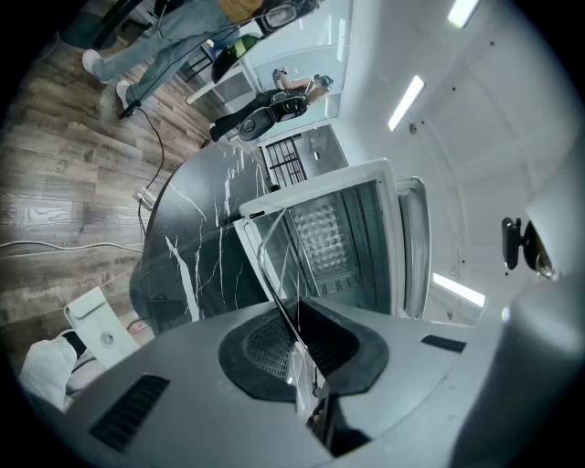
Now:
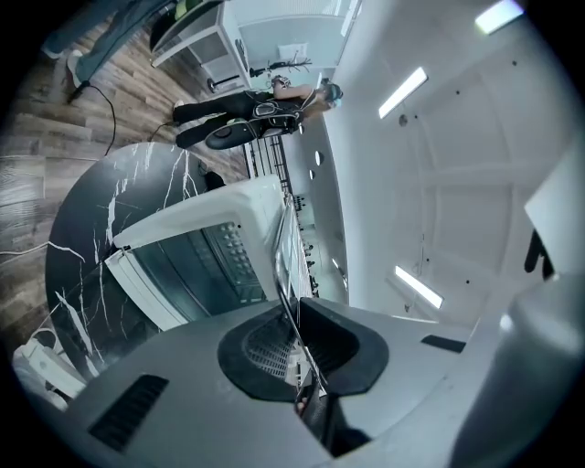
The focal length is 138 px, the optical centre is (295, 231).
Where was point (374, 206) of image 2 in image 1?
hidden
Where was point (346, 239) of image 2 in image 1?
hidden
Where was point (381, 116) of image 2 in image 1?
[392, 129]
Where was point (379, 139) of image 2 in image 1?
[394, 151]
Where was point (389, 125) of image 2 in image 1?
[401, 136]
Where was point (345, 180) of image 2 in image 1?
hidden
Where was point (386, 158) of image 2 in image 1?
[404, 168]
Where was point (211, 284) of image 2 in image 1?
[297, 274]
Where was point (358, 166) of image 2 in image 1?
hidden
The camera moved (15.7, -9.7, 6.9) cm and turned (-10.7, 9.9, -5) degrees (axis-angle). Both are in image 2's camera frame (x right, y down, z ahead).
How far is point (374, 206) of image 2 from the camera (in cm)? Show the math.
In image 1: hidden, so can't triangulate
Estimated depth ≈ 321.7 cm
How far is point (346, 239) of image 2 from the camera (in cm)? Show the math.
In image 1: hidden, so can't triangulate
Estimated depth ≈ 357.7 cm
